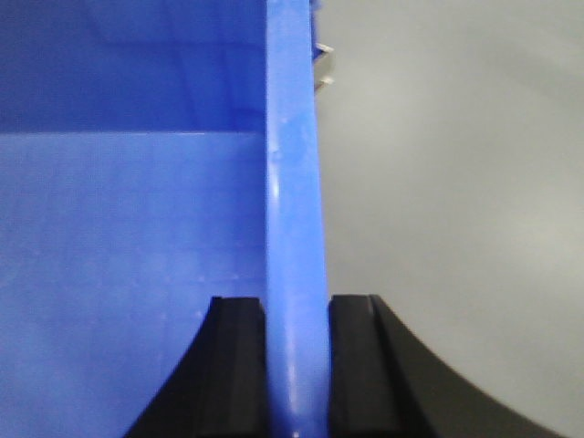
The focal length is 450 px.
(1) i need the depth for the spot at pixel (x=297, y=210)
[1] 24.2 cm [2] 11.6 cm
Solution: [2]
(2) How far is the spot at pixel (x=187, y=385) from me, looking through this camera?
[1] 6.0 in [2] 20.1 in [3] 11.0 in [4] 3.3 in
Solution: [4]
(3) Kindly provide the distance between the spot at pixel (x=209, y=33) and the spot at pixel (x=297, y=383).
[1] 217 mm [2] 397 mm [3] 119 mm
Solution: [1]
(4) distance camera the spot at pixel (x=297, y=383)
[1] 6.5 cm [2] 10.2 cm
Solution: [2]
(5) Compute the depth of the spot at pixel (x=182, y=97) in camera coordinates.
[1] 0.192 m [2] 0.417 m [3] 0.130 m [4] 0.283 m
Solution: [4]
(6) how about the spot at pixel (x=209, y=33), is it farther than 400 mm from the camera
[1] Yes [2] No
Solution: [2]
